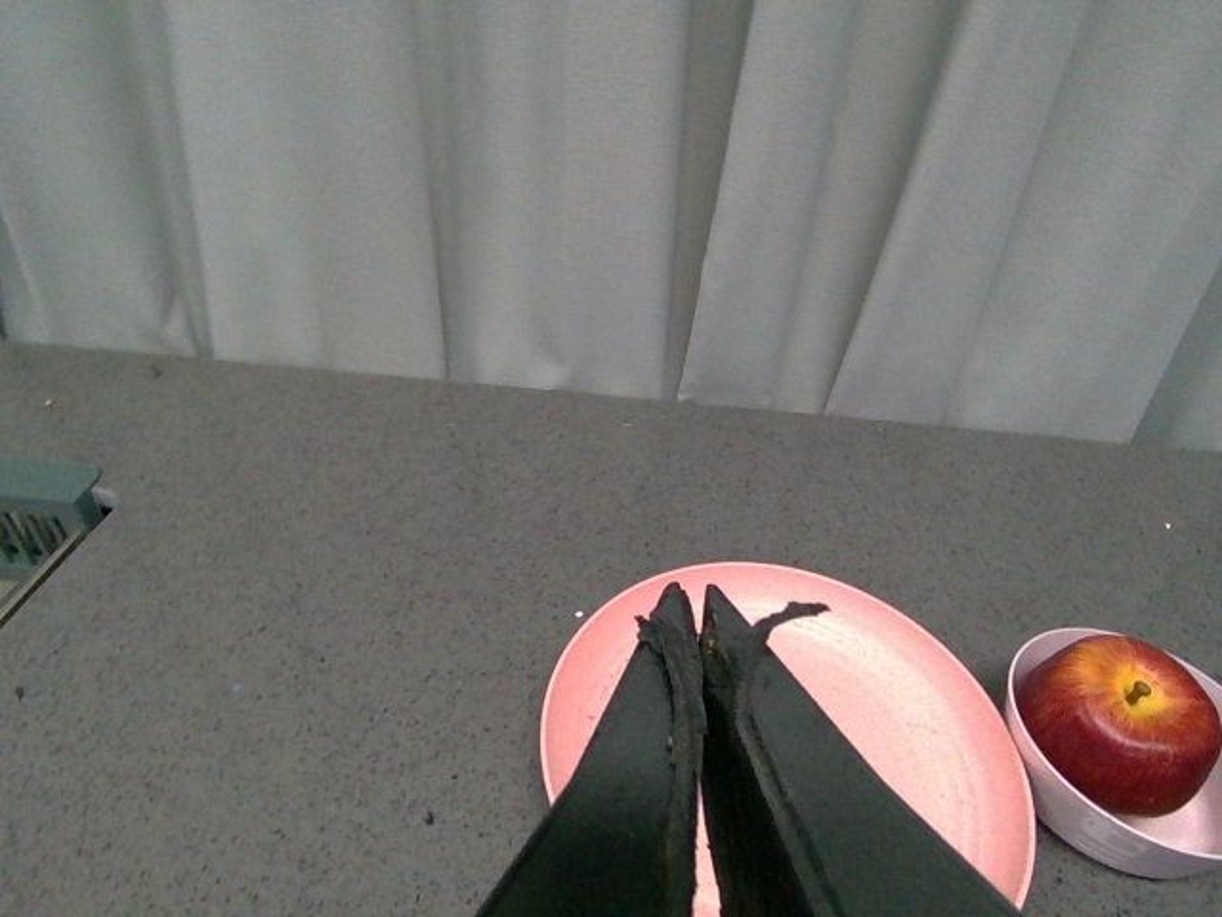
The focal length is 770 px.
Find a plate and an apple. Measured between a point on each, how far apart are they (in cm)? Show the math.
Plate: pixel (898, 692), depth ≈ 40.7 cm
Apple: pixel (1114, 711), depth ≈ 33.3 cm
Gap across the image ≈ 6.9 cm
Depth gap = 40.7 - 33.3 = 7.4 cm
Distance = √(gap across the image² + depth gap²) = √(6.9² + 7.4²) = 10.1 cm
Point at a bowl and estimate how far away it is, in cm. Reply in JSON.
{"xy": [1177, 845], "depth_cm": 34.2}
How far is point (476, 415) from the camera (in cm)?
61.4
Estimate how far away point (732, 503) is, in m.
0.546
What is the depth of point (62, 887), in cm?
31.5
